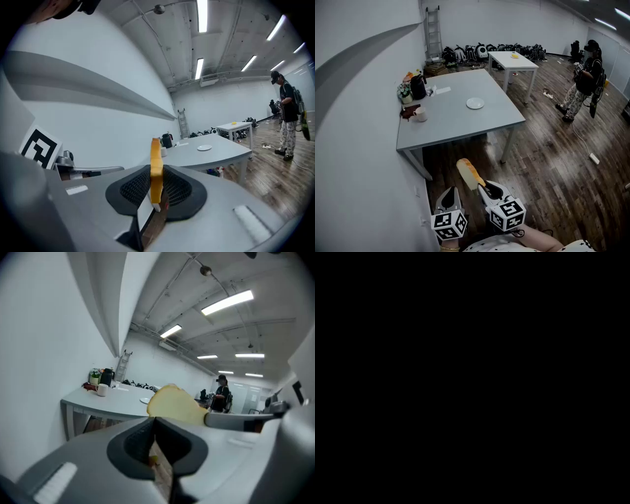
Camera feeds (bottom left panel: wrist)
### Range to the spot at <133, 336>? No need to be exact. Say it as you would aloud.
three hundred sixty-nine centimetres

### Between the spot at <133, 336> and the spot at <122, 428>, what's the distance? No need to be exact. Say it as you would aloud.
four hundred thirty-five centimetres

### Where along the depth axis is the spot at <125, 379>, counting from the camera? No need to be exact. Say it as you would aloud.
three hundred seventy-one centimetres

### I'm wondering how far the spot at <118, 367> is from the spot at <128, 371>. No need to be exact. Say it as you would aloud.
fifty-two centimetres

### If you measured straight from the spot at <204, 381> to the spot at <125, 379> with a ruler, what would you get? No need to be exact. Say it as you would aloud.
five hundred sixty-one centimetres

